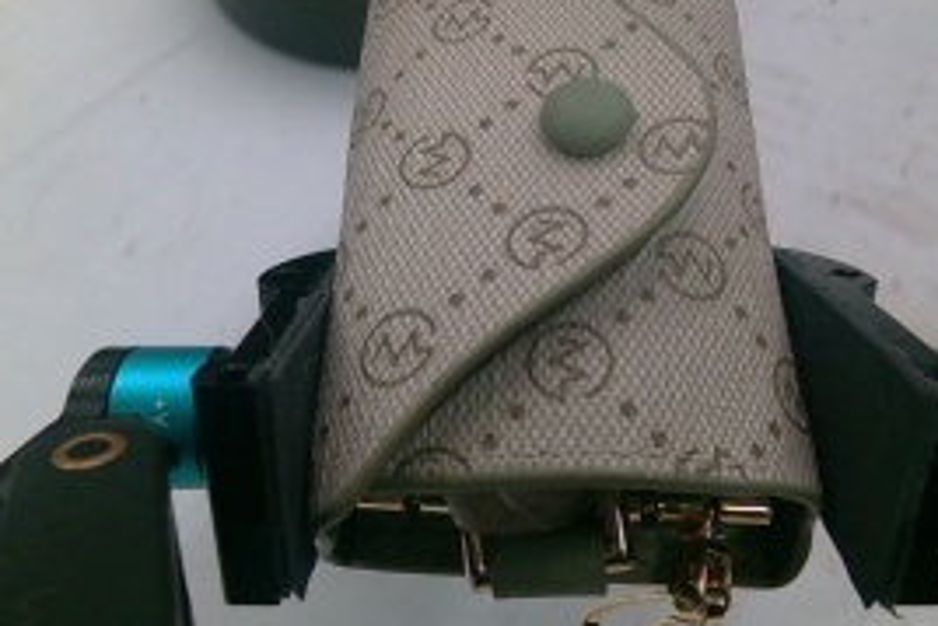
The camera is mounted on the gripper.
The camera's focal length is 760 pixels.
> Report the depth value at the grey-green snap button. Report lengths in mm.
86 millimetres
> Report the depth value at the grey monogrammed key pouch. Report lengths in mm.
80 millimetres
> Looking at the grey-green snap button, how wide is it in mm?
11 millimetres
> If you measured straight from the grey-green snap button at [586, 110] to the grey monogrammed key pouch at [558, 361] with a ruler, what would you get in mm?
29 millimetres
